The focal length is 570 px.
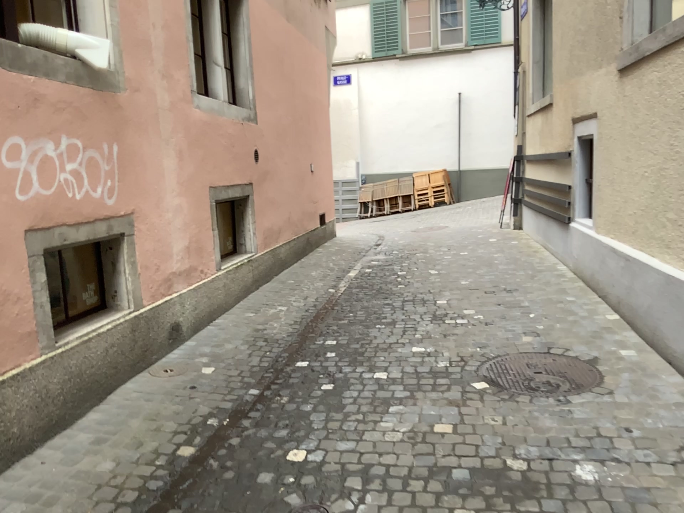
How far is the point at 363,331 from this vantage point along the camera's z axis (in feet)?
15.2

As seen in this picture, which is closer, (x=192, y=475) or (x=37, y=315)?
(x=192, y=475)

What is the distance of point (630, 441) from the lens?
2674mm

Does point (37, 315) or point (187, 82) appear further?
point (187, 82)

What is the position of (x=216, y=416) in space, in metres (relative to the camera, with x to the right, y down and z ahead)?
(-0.69, 0.92, 3.26)

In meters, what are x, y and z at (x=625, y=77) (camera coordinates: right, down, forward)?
(2.24, -1.39, 4.39)

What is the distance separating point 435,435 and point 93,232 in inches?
90.5

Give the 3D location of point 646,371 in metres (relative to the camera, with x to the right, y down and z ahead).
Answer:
(1.87, 0.69, 3.41)

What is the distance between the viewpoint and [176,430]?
3.11m

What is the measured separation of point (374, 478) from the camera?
255 cm

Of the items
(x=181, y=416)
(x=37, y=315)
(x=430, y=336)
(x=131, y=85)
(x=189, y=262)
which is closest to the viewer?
(x=37, y=315)

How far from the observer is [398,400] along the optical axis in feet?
10.9

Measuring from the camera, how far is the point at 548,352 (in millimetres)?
3873

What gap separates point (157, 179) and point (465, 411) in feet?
8.92

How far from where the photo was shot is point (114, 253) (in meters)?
3.85

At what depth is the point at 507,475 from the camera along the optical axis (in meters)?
2.48

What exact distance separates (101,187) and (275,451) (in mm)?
1946

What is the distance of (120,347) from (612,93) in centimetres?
442

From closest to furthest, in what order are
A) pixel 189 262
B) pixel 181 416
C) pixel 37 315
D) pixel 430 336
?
pixel 37 315 < pixel 181 416 < pixel 430 336 < pixel 189 262

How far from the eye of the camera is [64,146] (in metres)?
3.20

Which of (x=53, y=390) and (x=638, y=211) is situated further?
(x=638, y=211)

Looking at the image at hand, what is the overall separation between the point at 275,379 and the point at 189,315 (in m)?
1.32

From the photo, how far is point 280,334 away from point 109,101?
2.20 meters
